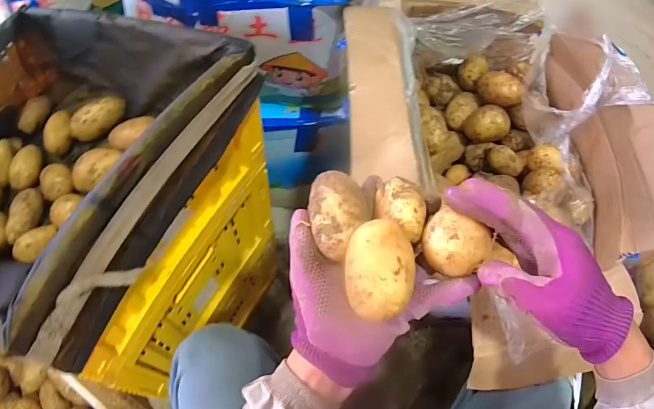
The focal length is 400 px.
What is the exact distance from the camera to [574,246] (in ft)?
0.765

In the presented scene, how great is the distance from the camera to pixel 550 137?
1.956 feet

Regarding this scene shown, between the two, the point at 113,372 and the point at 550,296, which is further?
the point at 113,372

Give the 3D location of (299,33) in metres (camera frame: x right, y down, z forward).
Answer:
(-0.045, -0.272, 0.588)

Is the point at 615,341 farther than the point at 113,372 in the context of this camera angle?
No

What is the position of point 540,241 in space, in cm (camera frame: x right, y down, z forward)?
(14.6, 2.0, 24.4)

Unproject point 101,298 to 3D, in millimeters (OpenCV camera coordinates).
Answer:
(-230, 83, 350)

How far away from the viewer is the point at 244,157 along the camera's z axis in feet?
1.817

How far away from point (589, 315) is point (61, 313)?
1.398ft

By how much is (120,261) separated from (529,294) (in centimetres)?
36.0

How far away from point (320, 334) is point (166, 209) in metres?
0.217

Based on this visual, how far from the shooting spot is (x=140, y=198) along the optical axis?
0.356m

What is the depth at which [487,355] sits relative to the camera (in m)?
0.399

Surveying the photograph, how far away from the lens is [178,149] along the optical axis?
1.269 ft

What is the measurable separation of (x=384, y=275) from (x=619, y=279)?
385mm

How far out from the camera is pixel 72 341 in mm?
319

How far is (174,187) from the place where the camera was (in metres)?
0.399

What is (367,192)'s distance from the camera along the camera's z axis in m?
0.353

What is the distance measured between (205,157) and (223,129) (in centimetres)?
3.8

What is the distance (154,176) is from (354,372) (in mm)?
262
